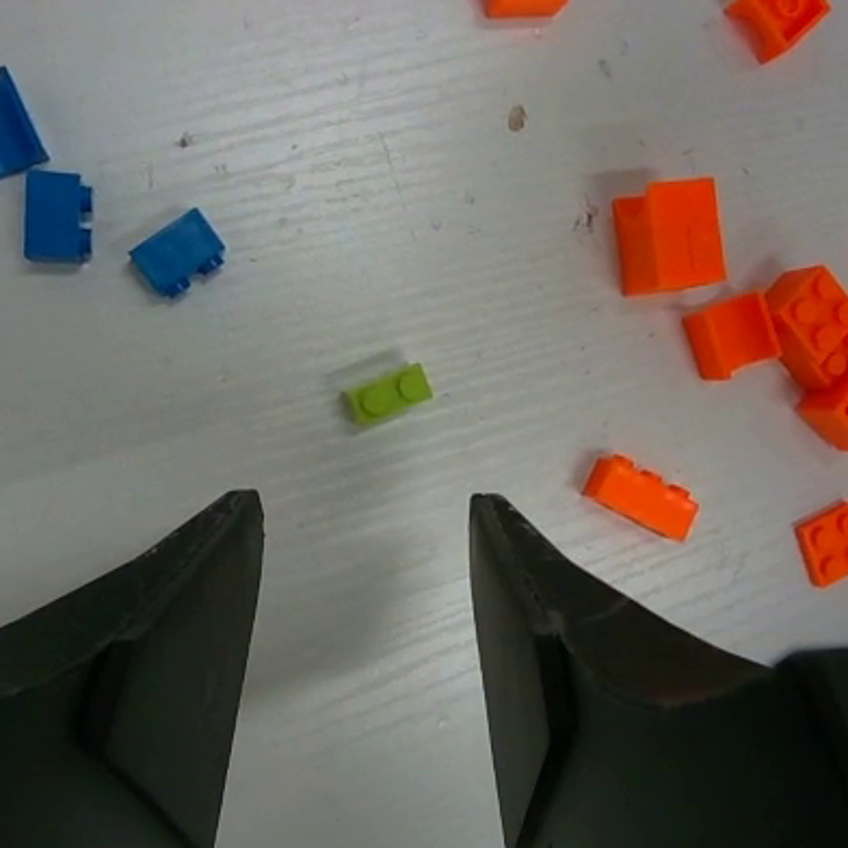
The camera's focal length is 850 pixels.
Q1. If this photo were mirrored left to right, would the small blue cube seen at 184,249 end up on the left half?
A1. No.

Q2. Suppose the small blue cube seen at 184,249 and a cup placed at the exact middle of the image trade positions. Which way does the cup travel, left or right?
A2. Left.

